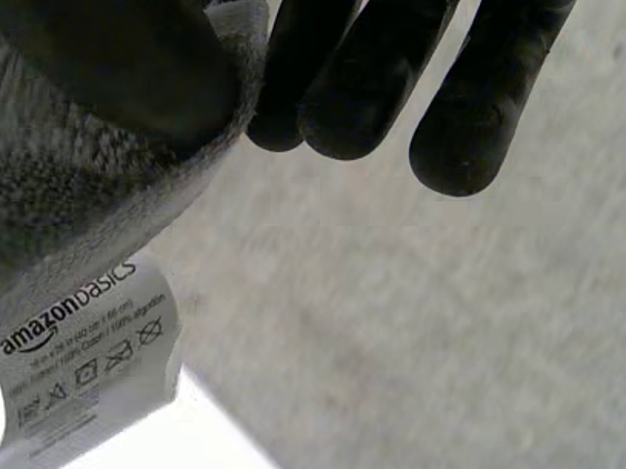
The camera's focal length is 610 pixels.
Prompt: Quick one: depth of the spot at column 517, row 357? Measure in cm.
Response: 67.1 centimetres

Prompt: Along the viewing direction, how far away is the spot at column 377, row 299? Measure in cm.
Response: 70.0 centimetres

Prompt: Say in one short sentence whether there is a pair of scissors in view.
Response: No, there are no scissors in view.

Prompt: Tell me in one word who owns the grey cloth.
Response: Unknown

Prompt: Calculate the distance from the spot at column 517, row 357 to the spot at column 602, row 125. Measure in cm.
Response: 25.7 centimetres

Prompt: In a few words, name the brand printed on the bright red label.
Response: The label is white; it says Amazon Basics.

